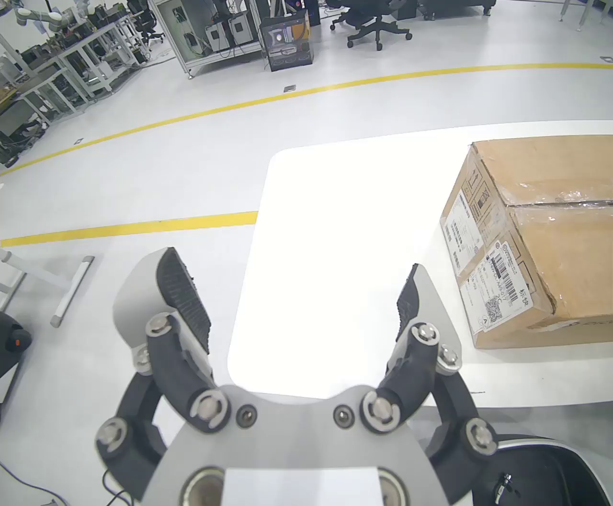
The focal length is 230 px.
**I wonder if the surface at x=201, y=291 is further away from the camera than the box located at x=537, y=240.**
yes

